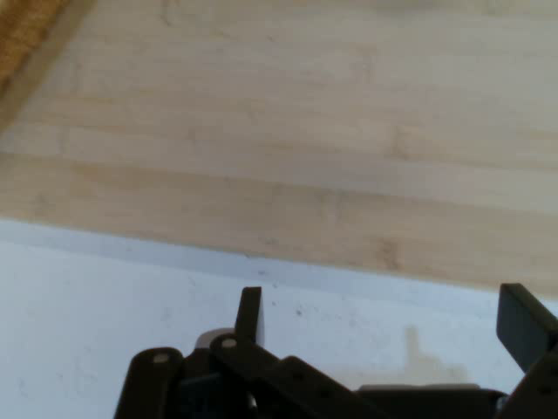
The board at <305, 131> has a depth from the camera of thirty-four centimetres.
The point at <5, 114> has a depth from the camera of thirty-eight centimetres.
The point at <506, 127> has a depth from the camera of thirty-two centimetres.
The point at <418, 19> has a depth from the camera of thirty-four centimetres.
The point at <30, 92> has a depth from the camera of thirty-eight centimetres.
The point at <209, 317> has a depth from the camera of thirty-three centimetres.
